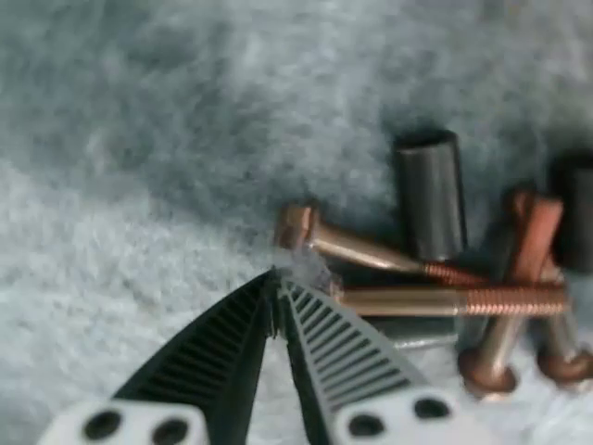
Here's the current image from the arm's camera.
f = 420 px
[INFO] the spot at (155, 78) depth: 0.11 m
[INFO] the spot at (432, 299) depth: 0.12 m
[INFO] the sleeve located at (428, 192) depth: 0.12 m
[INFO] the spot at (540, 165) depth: 0.12 m
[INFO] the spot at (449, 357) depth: 0.15 m
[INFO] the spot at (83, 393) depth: 0.16 m
